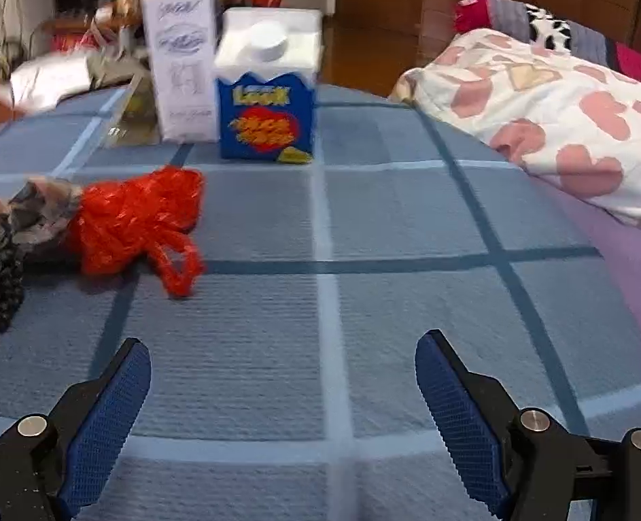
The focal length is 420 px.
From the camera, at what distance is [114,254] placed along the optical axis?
199 mm

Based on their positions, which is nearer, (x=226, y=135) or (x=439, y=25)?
(x=226, y=135)

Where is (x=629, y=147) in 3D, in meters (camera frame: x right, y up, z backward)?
(0.504, 0.166, -0.525)

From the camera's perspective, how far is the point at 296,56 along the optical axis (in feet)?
0.88

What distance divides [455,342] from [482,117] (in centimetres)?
53.1

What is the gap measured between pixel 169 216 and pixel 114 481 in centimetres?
14.4

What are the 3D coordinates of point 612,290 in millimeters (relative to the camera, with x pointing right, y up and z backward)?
(182, -22, -215)

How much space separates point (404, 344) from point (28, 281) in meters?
0.21

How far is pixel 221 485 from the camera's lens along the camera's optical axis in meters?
0.14

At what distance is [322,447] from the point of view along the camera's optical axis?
0.15 m

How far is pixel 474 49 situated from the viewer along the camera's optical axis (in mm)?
1030

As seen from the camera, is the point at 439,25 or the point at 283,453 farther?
the point at 439,25

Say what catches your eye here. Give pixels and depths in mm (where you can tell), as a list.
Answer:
- white carton [183, 71]: 291 mm
- red mesh bag [142, 220]
- blue carton [268, 105]: 287 mm

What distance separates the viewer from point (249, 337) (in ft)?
0.64

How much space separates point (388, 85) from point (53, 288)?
8.250 feet

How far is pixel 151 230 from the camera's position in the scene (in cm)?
21.3

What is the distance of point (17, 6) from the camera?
99.4 cm

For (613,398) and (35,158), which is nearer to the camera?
(613,398)
